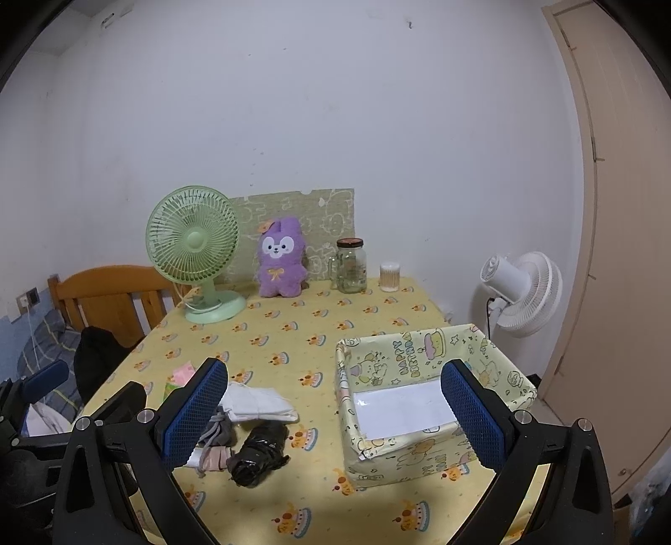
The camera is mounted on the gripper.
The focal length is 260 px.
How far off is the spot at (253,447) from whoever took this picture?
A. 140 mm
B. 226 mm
B
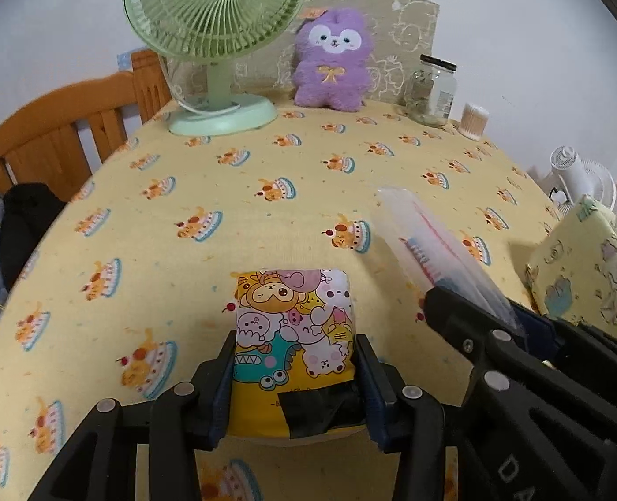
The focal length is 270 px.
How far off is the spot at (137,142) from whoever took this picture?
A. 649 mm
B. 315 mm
B
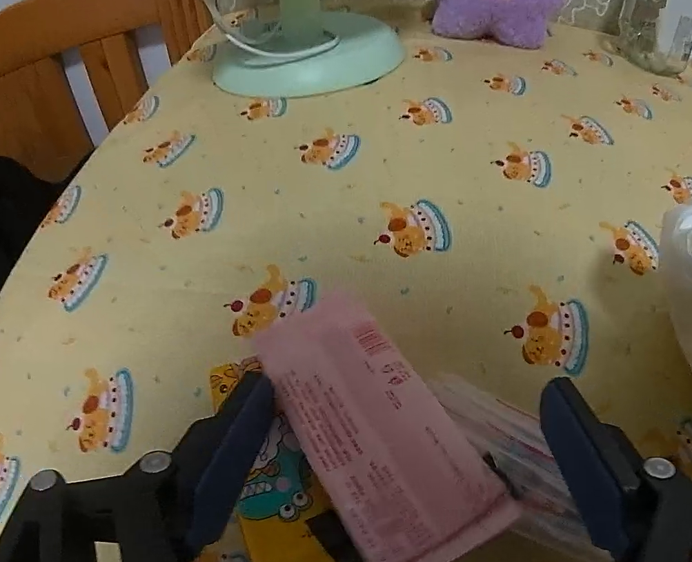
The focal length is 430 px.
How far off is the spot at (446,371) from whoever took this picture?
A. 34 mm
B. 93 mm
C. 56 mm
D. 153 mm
D
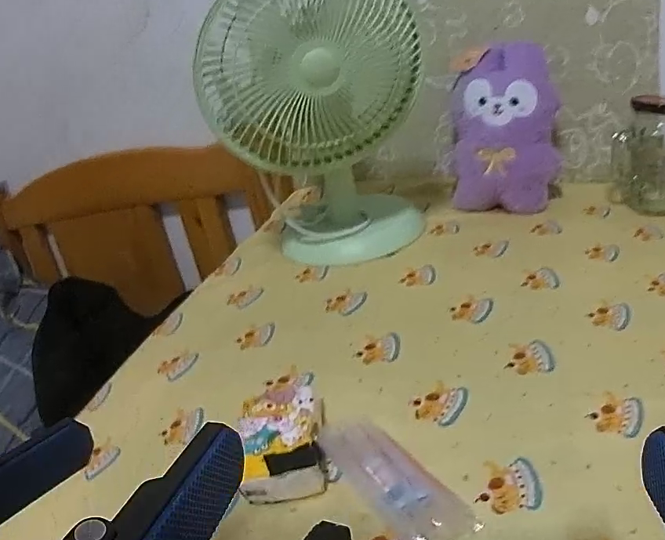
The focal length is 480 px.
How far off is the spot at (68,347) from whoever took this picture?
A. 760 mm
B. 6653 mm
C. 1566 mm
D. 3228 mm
A
